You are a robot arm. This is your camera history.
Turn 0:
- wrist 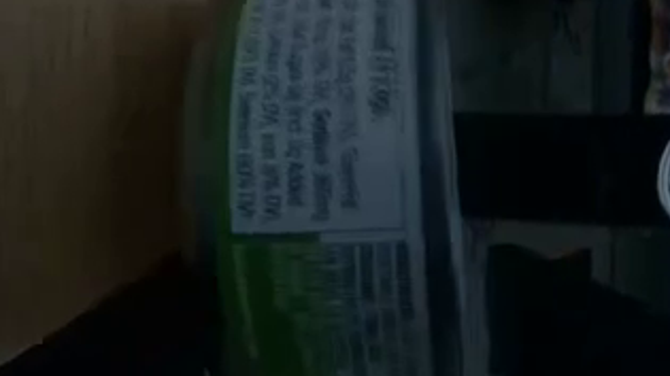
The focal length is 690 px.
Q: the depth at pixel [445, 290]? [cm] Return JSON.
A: {"value_cm": 8.8}
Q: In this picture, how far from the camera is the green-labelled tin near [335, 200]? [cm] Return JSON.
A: {"value_cm": 8.7}
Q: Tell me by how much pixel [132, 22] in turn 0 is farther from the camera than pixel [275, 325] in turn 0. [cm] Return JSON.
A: {"value_cm": 2.5}
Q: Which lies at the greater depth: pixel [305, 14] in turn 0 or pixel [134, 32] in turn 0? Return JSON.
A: {"value": "pixel [134, 32] in turn 0"}
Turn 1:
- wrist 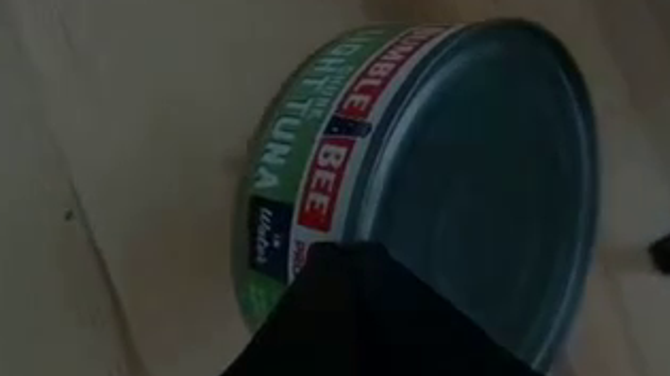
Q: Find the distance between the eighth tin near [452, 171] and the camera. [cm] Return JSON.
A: {"value_cm": 14.0}
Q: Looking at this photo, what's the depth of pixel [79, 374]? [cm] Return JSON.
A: {"value_cm": 21.0}
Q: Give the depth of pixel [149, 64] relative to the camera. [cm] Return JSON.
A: {"value_cm": 21.7}
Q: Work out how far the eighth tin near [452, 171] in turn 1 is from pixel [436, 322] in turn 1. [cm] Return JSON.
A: {"value_cm": 6.7}
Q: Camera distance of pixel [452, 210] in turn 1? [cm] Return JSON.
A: {"value_cm": 14.1}
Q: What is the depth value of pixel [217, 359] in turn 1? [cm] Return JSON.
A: {"value_cm": 22.1}
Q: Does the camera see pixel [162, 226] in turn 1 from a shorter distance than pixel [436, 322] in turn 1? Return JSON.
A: {"value": false}
